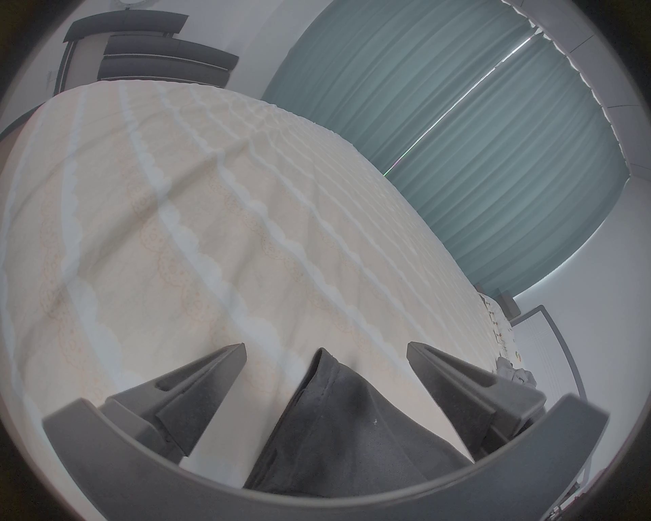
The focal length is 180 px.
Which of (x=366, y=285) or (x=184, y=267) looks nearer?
(x=184, y=267)

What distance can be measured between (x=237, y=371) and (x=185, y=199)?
5.29 inches

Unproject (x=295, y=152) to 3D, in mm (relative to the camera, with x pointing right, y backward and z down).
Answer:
(-60, -316, -218)

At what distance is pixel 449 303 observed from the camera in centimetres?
38.0

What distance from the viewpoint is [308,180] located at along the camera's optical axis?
26.7 centimetres

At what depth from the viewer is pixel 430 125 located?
103.6 centimetres

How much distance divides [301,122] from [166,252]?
0.682 metres

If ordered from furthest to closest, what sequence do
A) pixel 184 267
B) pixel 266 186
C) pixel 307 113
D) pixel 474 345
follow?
pixel 307 113
pixel 474 345
pixel 266 186
pixel 184 267

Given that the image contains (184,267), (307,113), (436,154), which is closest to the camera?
(184,267)

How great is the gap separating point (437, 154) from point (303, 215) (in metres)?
1.516

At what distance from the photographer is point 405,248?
14.72 inches

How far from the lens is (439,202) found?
4.154 ft

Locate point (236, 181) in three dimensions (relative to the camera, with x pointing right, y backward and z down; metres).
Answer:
(-0.095, -0.165, -0.085)

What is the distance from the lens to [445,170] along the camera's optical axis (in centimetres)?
114.1

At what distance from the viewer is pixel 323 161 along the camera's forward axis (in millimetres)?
387

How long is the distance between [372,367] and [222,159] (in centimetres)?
26.3

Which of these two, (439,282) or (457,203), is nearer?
(439,282)

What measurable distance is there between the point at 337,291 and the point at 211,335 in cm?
11.4

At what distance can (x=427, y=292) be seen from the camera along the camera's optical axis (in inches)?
12.40

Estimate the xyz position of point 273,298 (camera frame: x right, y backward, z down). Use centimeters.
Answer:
(-3.8, -12.3, 2.8)

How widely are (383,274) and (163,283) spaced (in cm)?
24.2

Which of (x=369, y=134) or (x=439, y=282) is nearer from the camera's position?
(x=439, y=282)

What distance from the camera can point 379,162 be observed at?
135.0 centimetres
